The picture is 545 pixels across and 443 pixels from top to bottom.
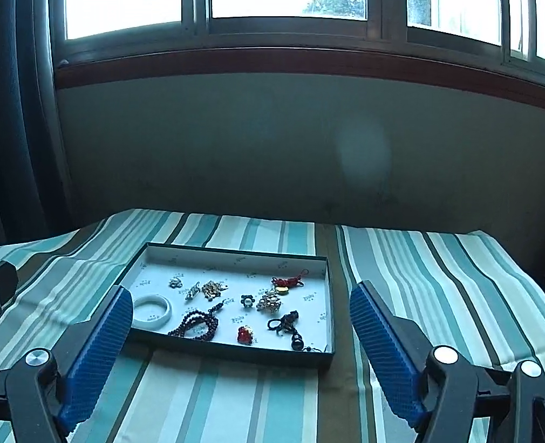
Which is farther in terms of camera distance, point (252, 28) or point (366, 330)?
point (252, 28)

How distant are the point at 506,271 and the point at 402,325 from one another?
67.6 centimetres

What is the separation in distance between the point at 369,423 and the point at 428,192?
0.801 metres

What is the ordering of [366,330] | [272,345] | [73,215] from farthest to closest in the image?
[73,215]
[272,345]
[366,330]

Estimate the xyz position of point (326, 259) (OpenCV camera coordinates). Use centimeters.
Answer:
(9.3, 6.6, 56.0)

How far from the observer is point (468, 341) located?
0.416 metres

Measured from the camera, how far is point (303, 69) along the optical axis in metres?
0.814

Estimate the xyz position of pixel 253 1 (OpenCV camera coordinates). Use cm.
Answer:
(-4.5, -68.7, 86.7)

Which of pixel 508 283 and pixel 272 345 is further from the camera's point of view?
pixel 508 283

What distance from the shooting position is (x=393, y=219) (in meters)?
1.006

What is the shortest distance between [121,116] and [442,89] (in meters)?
0.969

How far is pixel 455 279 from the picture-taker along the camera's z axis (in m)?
0.558

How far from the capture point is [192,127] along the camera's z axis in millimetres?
915

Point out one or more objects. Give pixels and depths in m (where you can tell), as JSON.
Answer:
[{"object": "tray", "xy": [326, 305], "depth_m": 0.495}, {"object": "dark pendant", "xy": [283, 321], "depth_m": 0.458}, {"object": "bangle", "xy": [154, 310]}]

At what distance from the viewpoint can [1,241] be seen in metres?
0.780

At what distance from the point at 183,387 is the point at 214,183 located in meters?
0.714

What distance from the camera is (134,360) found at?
387 millimetres

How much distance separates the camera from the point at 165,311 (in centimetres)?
47.5
